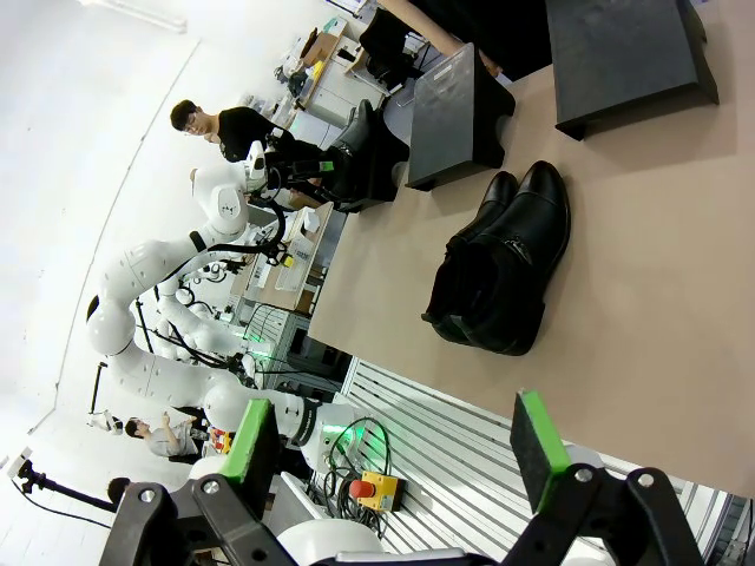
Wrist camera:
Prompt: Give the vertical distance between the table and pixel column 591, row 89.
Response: 73 mm

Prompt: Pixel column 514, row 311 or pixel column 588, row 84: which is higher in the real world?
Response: pixel column 588, row 84

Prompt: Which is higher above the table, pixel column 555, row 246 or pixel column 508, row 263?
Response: pixel column 508, row 263

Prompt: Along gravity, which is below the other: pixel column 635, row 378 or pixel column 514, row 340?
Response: pixel column 635, row 378

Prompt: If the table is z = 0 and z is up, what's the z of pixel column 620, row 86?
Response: 72 mm

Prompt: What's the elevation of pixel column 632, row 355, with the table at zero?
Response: 0 mm

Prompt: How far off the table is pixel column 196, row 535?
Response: 367 mm

